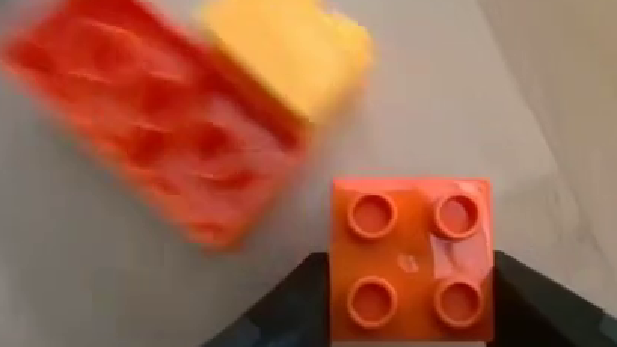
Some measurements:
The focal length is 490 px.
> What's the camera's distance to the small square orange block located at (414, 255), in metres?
0.090 metres
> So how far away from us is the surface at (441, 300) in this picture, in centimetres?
8.7 centimetres
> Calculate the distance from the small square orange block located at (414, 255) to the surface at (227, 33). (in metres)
0.058 metres
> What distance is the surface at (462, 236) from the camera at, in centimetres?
8.7 centimetres
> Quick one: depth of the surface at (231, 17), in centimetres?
10.3 centimetres
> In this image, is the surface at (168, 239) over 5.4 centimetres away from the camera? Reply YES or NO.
YES
